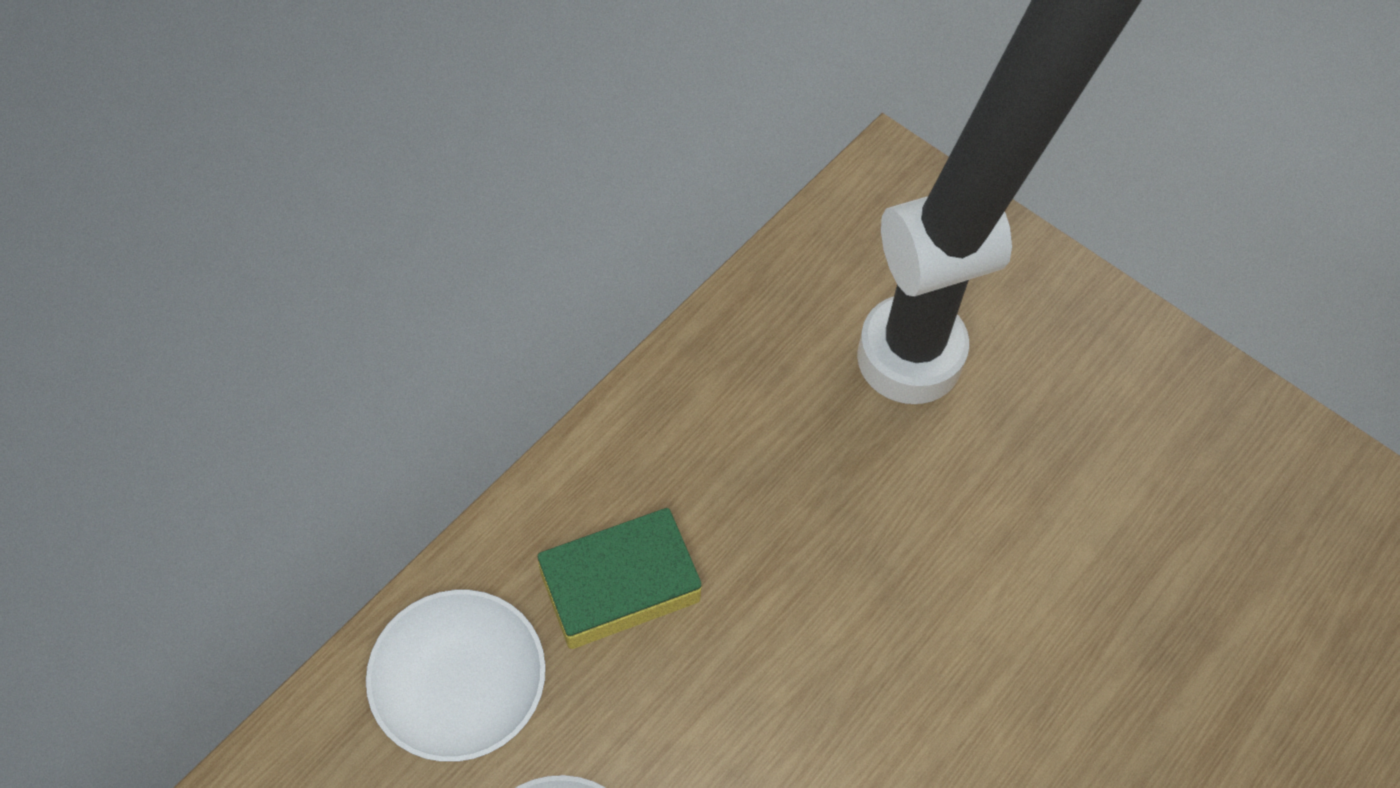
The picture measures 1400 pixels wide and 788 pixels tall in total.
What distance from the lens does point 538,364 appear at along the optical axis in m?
1.902

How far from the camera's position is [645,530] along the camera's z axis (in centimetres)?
100.9

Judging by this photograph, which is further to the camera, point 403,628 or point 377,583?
point 377,583

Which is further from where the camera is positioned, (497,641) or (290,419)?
(290,419)

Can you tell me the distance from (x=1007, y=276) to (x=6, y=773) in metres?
1.220

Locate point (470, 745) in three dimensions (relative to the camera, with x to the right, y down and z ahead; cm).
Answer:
(-14.7, 22.6, 95.4)

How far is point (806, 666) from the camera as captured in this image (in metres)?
0.998

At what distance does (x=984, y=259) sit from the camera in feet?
3.152

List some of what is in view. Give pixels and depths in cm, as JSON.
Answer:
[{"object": "bowl", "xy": [455, 675], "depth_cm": 98.4}]

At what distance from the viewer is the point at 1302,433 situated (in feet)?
3.595

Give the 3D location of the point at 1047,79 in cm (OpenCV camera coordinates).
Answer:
(17.5, -15.9, 74.9)

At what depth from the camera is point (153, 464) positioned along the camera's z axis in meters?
1.819

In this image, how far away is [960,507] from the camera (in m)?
1.059

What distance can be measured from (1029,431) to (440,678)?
457 mm

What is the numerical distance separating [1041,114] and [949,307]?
25.1 cm

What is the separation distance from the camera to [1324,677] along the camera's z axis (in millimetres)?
1004

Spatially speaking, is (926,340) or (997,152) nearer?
(997,152)

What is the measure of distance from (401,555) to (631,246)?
0.523 meters
